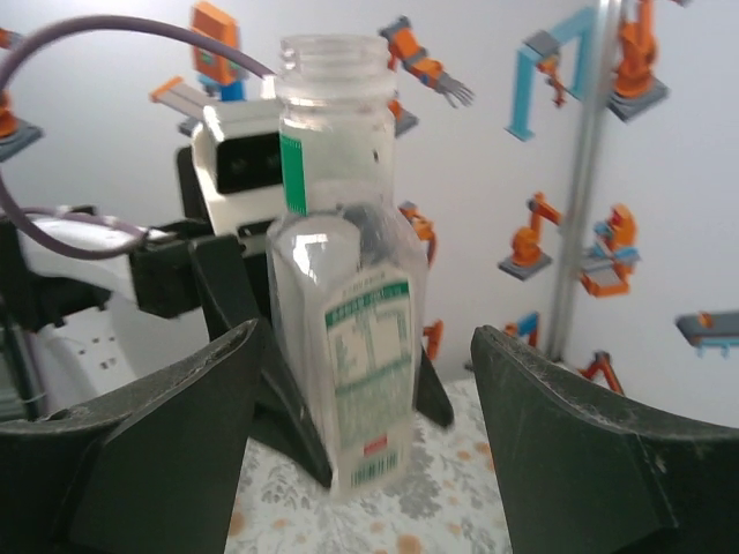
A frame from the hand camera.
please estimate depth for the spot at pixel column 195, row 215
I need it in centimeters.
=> 28.7 centimeters
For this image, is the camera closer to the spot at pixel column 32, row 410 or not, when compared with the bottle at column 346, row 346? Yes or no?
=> no
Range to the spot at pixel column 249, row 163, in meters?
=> 0.223 meters
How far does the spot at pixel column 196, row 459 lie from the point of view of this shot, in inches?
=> 3.7 inches
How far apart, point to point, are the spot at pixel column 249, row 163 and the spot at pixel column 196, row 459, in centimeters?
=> 16.1 centimeters
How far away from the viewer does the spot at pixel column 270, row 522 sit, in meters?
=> 0.621 meters
